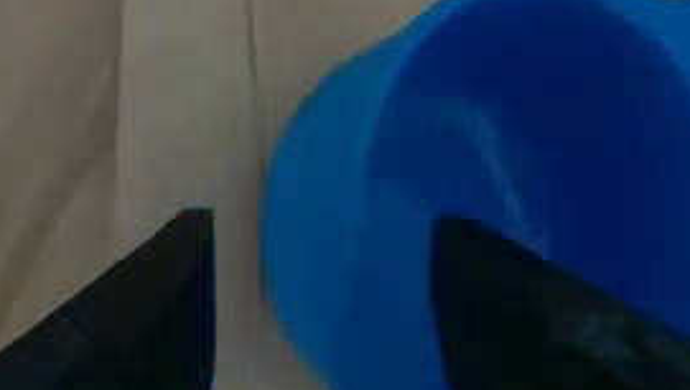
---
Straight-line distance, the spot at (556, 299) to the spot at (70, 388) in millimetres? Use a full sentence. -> The distance from the spot at (556, 299) to the spot at (70, 388) is 46 millimeters.
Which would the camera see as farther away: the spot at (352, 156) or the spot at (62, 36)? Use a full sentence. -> Of the spot at (352, 156) and the spot at (62, 36), the one sitting further away is the spot at (62, 36).
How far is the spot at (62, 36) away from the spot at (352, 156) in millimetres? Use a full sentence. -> A string stretched from the spot at (62, 36) to the spot at (352, 156) would measure 59 millimeters.
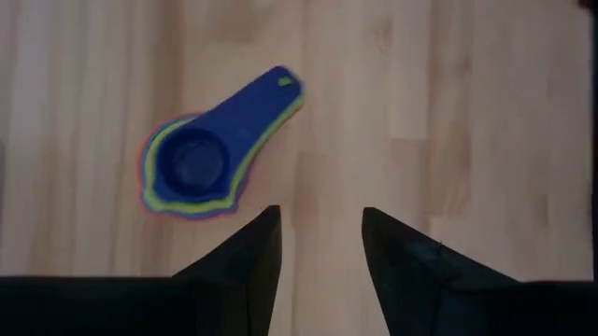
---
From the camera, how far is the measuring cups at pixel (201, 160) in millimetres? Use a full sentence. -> The camera's distance to the measuring cups at pixel (201, 160) comes out to 225 millimeters.
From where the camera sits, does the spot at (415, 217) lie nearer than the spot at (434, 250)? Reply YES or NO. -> NO
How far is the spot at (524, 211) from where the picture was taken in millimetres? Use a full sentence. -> By my estimate, the spot at (524, 211) is 323 millimeters from the camera.
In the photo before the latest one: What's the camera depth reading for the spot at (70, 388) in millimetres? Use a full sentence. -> Relative to the camera, the spot at (70, 388) sits at a depth of 60 millimeters.
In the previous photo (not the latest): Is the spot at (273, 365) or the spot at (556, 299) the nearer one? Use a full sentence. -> Between the spot at (273, 365) and the spot at (556, 299), the one closer to the camera is the spot at (556, 299).
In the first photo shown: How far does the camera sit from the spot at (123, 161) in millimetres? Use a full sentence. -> The camera is separated from the spot at (123, 161) by 145 millimeters.
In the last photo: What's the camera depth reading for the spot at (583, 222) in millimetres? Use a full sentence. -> The estimated depth of the spot at (583, 222) from the camera is 332 millimeters.
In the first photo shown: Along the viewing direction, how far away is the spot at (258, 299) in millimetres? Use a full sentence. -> The depth at the spot at (258, 299) is 155 millimeters.
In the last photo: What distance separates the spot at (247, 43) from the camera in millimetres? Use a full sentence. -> The depth of the spot at (247, 43) is 293 millimeters.
